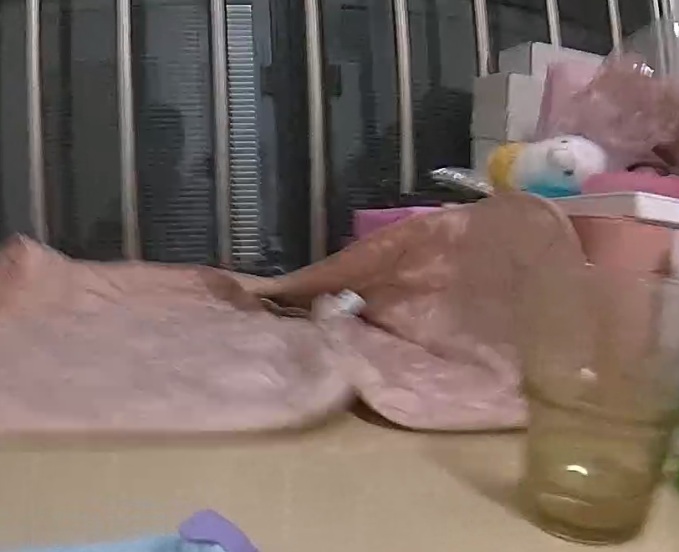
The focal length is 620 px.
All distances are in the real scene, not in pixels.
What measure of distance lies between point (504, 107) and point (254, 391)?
55.2cm

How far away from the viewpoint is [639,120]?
1.777ft

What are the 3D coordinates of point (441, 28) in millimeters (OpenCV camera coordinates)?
(170, -393, 917)

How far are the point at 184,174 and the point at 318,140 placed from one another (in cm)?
19.6

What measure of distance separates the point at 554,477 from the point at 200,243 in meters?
0.718

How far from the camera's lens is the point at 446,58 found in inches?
36.29

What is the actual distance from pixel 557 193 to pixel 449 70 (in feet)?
1.591

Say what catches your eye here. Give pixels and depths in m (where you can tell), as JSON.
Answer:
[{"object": "glass cup", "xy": [595, 413]}, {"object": "beige table", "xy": [387, 506], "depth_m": 0.249}]

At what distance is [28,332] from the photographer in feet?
2.001

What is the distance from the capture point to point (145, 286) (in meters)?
0.823

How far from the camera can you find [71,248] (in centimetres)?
85.2

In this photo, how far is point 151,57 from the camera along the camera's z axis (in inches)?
33.80

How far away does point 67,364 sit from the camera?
45.6 centimetres

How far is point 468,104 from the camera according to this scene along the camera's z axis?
93.2 centimetres

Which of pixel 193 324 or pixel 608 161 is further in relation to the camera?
pixel 193 324

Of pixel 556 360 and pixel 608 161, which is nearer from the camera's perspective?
pixel 556 360

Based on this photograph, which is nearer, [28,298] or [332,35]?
[28,298]

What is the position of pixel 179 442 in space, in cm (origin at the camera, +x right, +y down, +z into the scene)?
(-8.5, 8.8, 31.6)
